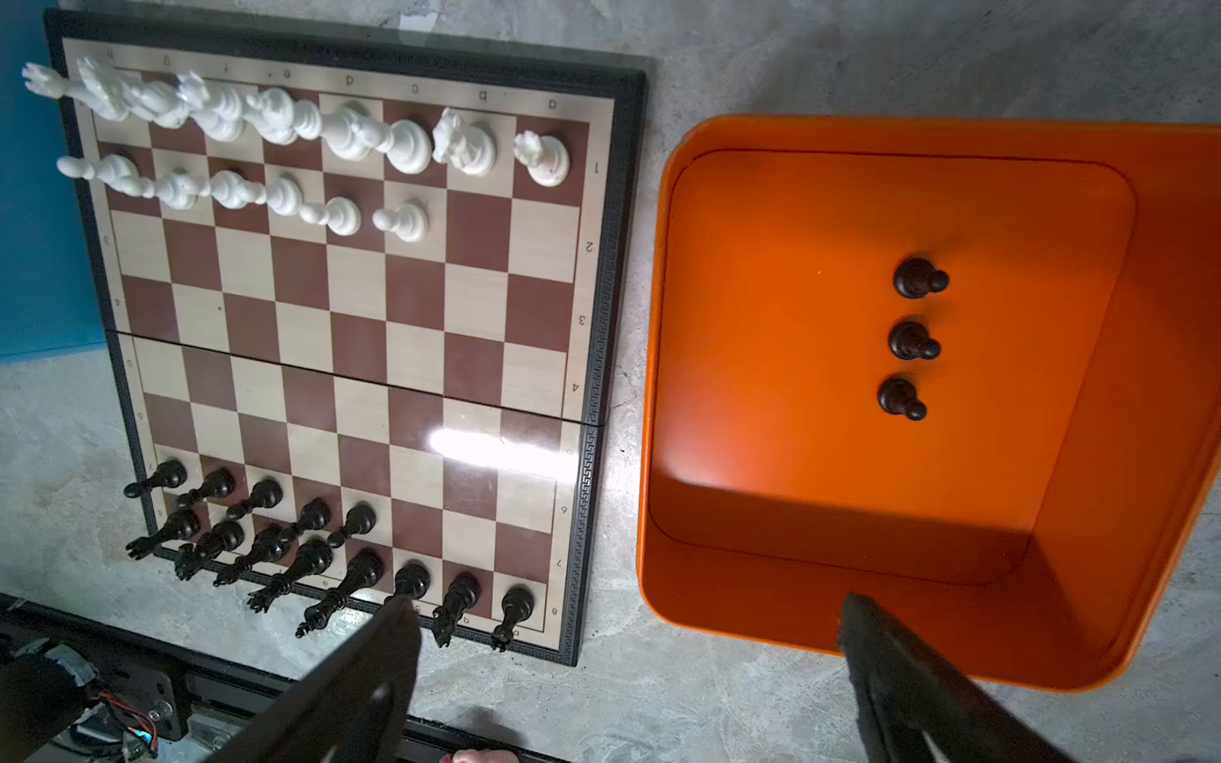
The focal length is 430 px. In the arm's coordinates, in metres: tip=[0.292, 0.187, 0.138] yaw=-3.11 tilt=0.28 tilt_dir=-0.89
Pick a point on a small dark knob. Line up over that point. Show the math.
Small dark knob: at (896, 393)
Where the gripper would land: (655, 468)
Gap right in the image ≈ 0.102 m
Gap up in the image ≈ 0.020 m
Image right, in the arm's axes = (cos(yaw), sin(yaw)) = (cos(-3.11), sin(-3.11)) = (-1.000, -0.032)
Image up, in the arm's axes = (-sin(yaw), cos(yaw)) = (0.032, -1.000)
Move = gap right × image right + gap up × image up = 0.102 × (-1.000, -0.032) + 0.020 × (0.032, -1.000) = (-0.101, -0.023) m
Goal = tip + move = (0.292, 0.187) + (-0.101, -0.023) = (0.191, 0.164) m
Length of the move = √((-0.101)² + (-0.023)²) = 0.104 m
Already lined up (within 0.02 m)? 0.104 ≥ 0.02, so no
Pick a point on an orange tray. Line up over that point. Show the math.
Orange tray: at (1007, 515)
Where the gripper would land: (655, 468)
Gap right in the image ≈ 0.162 m
Gap up in the image ≈ -0.037 m
Image right, in the arm's axes = (cos(yaw), sin(yaw)) = (cos(-3.11), sin(-3.11)) = (-1.000, -0.032)
Image up, in the arm's axes = (-sin(yaw), cos(yaw)) = (0.032, -1.000)
Move = gap right × image right + gap up × image up = 0.162 × (-1.000, -0.032) + (-0.037) × (0.032, -1.000) = (-0.163, 0.032) m
Goal = tip + move = (0.292, 0.187) + (-0.163, 0.032) = (0.129, 0.219) m
Length of the move = √((-0.163)² + 0.032²) = 0.166 m
Already lined up (within 0.02 m)? 0.166 ≥ 0.02, so no
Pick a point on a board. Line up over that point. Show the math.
Board: at (303, 348)
Where the gripper would land: (655, 468)
Gap right in the image ≈ -0.190 m
Gap up in the image ≈ 0.030 m
Image right, in the arm's axes = (cos(yaw), sin(yaw)) = (cos(-3.11), sin(-3.11)) = (-1.000, -0.032)
Image up, in the arm's axes = (-sin(yaw), cos(yaw)) = (0.032, -1.000)
Move = gap right × image right + gap up × image up = -0.190 × (-1.000, -0.032) + 0.030 × (0.032, -1.000) = (0.191, -0.024) m
Goal = tip + move = (0.292, 0.187) + (0.191, -0.024) = (0.483, 0.163) m
Length of the move = √(0.191² + (-0.024)²) = 0.193 m
Already lined up (within 0.02 m)? 0.193 ≥ 0.02, so no
